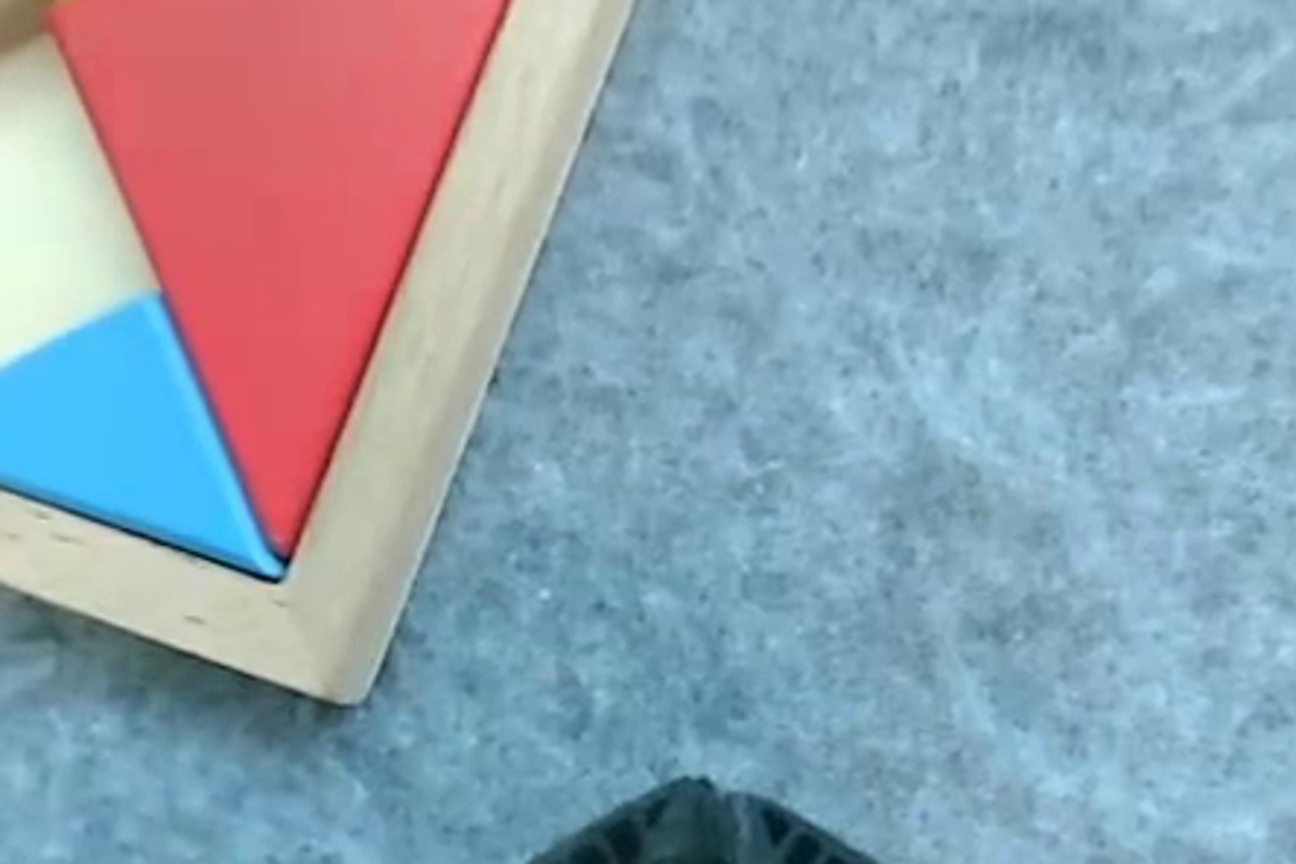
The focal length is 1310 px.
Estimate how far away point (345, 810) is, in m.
0.138
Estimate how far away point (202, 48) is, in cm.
14.1
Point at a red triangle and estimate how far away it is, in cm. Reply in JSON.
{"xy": [278, 71], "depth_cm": 14.0}
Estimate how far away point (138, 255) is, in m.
0.146
